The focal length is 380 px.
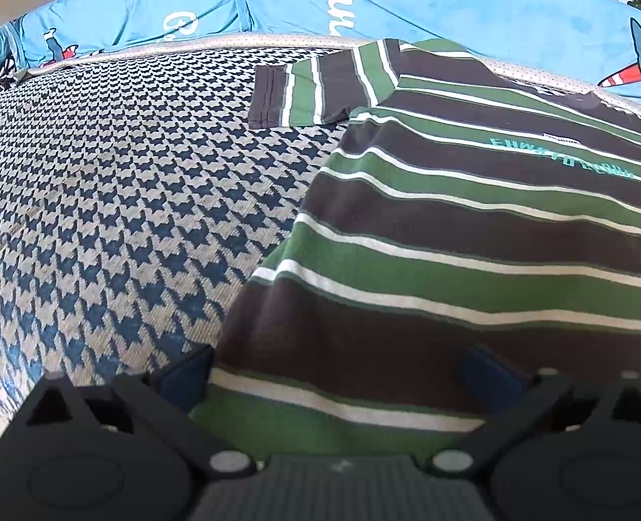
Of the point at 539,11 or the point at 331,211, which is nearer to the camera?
the point at 331,211

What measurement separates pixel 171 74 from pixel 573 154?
1.552 feet

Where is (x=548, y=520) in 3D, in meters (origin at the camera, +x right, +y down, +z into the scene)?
(0.033, 0.038, 0.038)

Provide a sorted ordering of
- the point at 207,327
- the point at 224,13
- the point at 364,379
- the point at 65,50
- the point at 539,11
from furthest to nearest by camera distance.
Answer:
the point at 65,50 → the point at 224,13 → the point at 539,11 → the point at 207,327 → the point at 364,379

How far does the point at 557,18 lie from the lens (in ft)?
1.215

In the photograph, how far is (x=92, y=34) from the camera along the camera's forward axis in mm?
566

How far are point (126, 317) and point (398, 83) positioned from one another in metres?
0.316

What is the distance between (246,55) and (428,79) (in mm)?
257

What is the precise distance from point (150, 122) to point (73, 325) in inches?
9.81

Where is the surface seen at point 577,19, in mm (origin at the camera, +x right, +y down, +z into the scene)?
(359, -345, 360)

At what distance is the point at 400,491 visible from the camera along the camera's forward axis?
0.164ft

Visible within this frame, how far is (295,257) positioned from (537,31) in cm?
49.8

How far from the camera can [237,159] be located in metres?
0.270

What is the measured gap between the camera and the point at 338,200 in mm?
204

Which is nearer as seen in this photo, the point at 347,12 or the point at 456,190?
the point at 456,190

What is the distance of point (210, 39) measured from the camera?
1.653ft

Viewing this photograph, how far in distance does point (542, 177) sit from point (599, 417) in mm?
222

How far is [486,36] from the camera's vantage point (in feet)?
1.374

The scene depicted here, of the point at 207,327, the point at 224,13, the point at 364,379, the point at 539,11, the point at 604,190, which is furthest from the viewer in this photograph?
the point at 224,13

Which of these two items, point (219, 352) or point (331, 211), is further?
point (331, 211)

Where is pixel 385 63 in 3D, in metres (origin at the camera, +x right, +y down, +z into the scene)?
(0.068, -0.215, 0.367)

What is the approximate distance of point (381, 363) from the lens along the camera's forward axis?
0.461 feet

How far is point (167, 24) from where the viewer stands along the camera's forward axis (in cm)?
53.0
